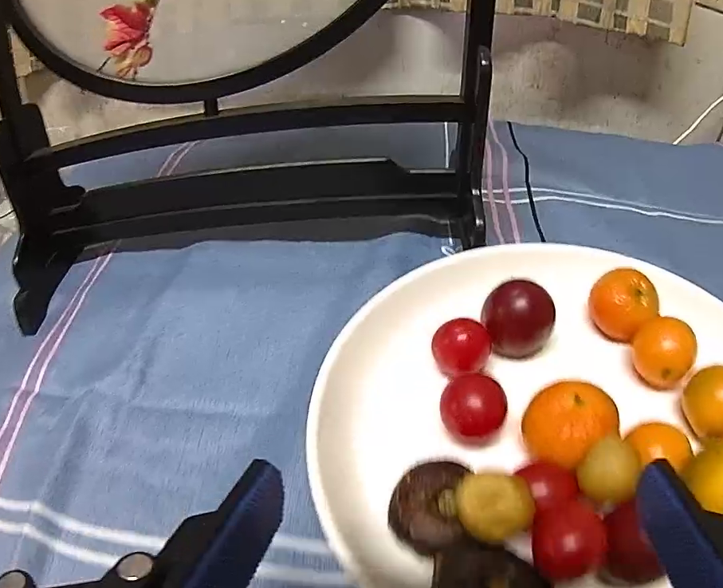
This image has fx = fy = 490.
Compare pixel (x=701, y=534) with pixel (x=51, y=392): which one is closer to the camera?
1. pixel (x=701, y=534) 2. pixel (x=51, y=392)
Answer: 1. pixel (x=701, y=534)
What distance separates pixel (x=297, y=13) from the camera?
1. 13 centimetres 2. 26 centimetres
Answer: 2. 26 centimetres
Say the depth of pixel (x=78, y=470).
1. 32 centimetres 2. 15 centimetres 3. 22 centimetres
Answer: 3. 22 centimetres
Judging from the image, how far is pixel (x=701, y=534) from pixel (x=252, y=57)?
1. 31 centimetres 2. 16 centimetres
Answer: 1. 31 centimetres
